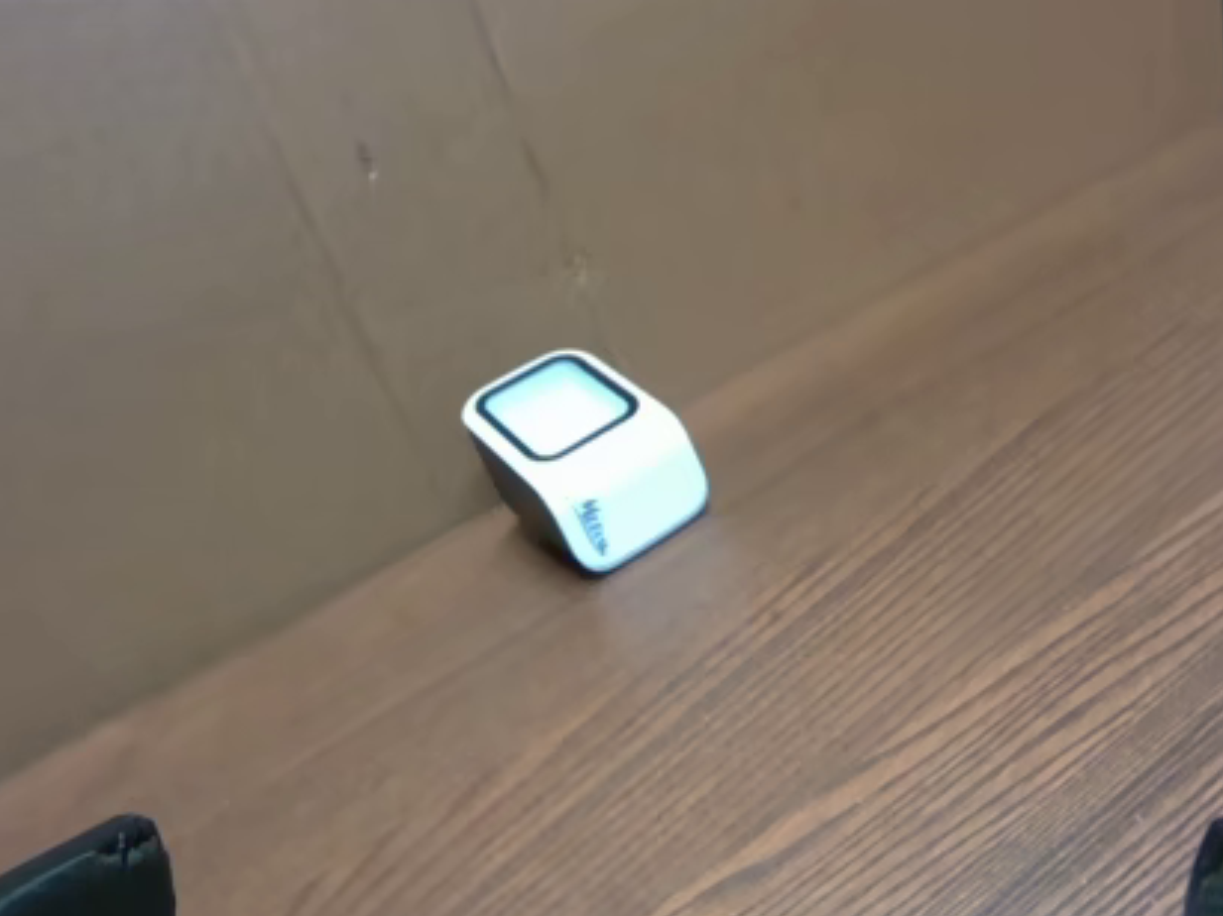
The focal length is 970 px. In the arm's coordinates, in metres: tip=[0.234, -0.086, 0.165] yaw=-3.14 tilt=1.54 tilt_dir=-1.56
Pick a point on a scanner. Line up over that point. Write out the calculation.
Scanner: at (584, 462)
Spot straight below the gripper: below the image
Error right in the image ≈ -0.080 m
Error up in the image ≈ 0.399 m
Image right, in the arm's axes = (cos(yaw), sin(yaw)) = (cos(-3.14), sin(-3.14)) = (-1.000, -0.002)
Image up, in the arm's axes = (-sin(yaw), cos(yaw)) = (0.002, -1.000)
Move = error right × image right + error up × image up = -0.080 × (-1.000, -0.002) + 0.399 × (0.002, -1.000) = (0.081, -0.399) m
New position = tip + move = (0.234, -0.086) + (0.081, -0.399) = (0.315, -0.485) m
Distance to move = √(0.081² + (-0.399)²) = 0.407 m
Already lined up (within 0.02 m)? 0.407 ≥ 0.02, so no
